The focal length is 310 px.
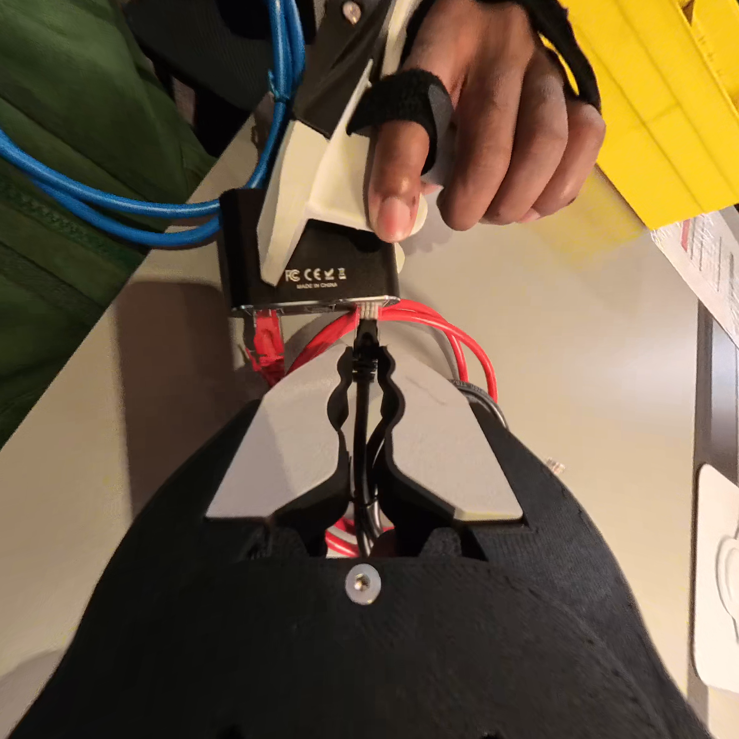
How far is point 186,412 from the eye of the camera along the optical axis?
151 millimetres

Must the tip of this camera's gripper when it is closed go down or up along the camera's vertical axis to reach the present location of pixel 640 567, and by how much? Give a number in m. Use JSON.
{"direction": "down", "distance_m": 0.199}

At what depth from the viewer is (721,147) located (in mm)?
301

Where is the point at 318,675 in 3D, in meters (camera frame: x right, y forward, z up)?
(-0.007, 0.041, -0.040)

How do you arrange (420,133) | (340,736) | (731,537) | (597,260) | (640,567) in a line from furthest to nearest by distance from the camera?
(731,537) > (597,260) > (640,567) > (420,133) > (340,736)

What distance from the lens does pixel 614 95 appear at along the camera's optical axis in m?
0.302

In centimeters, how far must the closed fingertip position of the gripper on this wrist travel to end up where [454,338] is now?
9.8

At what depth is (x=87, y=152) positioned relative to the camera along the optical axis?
0.482 feet

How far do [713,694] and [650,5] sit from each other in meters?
0.645

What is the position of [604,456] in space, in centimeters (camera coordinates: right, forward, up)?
(22.6, 29.8, -8.3)

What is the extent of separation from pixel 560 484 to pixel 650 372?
40.5 centimetres

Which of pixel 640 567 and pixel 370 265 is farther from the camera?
pixel 640 567

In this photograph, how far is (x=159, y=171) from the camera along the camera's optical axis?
6.99 inches

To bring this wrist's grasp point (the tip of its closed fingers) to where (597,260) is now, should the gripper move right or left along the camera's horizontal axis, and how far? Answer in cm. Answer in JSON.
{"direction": "right", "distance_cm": 25.3}

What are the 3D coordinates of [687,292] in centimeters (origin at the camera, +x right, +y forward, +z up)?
(44.5, 43.5, 10.8)

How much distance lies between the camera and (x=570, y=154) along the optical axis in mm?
131

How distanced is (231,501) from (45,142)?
18.1cm

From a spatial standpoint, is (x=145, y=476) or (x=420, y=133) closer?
(x=420, y=133)

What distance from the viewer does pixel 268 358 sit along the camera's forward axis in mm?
142

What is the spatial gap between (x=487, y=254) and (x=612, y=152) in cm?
23.7

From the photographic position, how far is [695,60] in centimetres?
25.9

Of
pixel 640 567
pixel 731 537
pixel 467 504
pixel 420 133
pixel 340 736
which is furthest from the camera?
pixel 731 537

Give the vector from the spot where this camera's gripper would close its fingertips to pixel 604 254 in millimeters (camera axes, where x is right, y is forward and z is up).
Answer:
(266, 205, 121)

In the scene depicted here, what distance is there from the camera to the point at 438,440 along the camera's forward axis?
3.19 inches

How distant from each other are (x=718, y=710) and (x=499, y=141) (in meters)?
0.580

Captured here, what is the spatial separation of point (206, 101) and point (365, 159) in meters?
0.305
